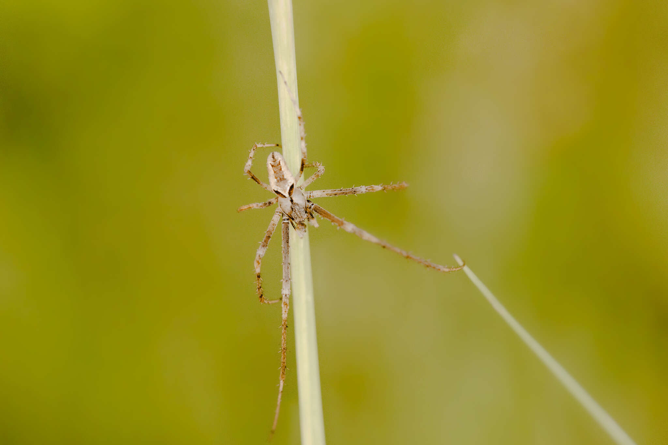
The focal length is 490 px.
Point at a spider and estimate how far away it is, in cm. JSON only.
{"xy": [298, 219], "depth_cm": 3.7}
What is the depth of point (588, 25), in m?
0.047
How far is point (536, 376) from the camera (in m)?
0.047
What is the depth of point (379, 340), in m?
0.051
